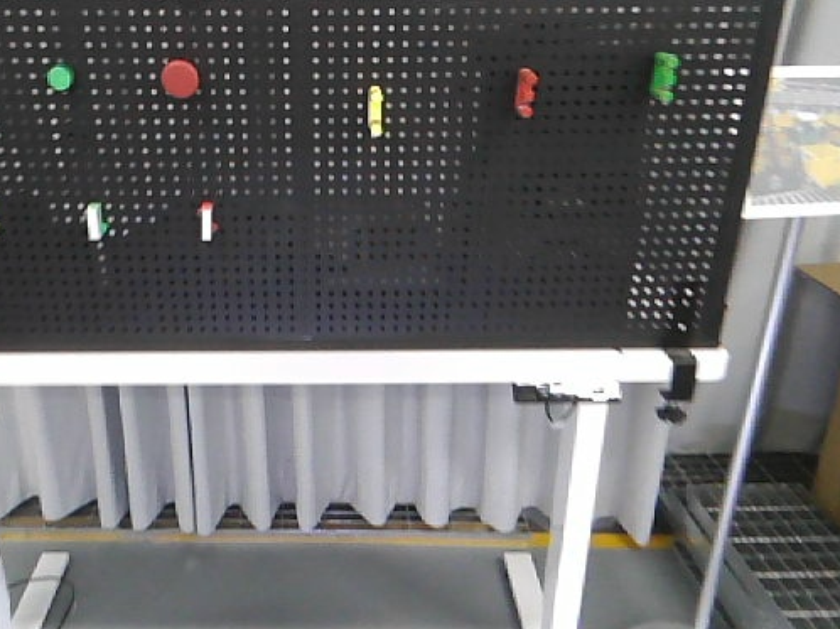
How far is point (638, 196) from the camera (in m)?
0.96
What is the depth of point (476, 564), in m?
1.95
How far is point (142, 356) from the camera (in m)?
1.03
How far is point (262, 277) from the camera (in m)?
0.99
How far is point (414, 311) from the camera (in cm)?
101.4
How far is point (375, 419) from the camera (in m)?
1.87
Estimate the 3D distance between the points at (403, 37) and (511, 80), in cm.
12.4
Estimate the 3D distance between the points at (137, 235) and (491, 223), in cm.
40.9
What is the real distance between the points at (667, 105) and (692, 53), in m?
0.06
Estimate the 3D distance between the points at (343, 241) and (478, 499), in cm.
121.5
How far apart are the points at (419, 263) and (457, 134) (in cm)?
15.5
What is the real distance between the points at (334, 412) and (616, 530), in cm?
76.3
